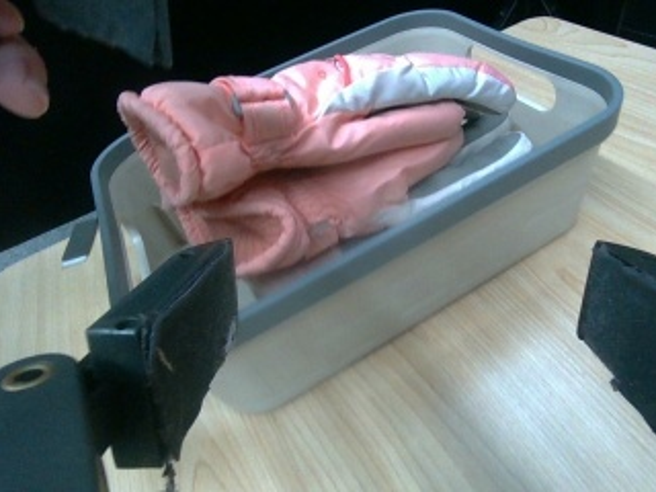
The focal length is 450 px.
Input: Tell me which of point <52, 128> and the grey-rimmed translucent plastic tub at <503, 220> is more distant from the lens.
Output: point <52, 128>
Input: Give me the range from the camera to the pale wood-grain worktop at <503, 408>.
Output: 208 mm
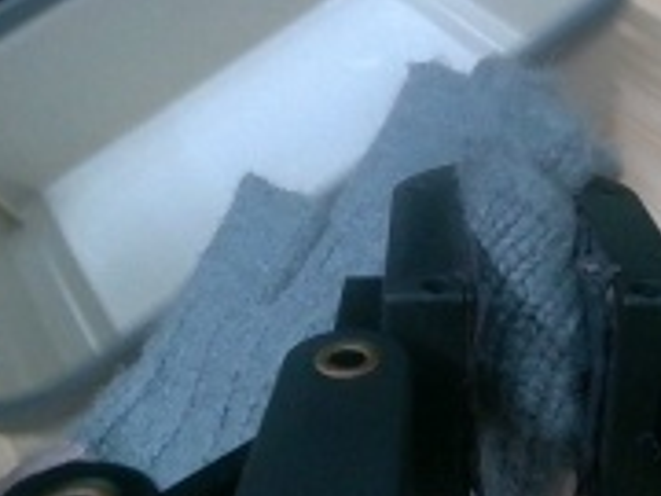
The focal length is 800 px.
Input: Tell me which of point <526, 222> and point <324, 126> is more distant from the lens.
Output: point <324, 126>
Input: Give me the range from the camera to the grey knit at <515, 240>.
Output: 87 mm
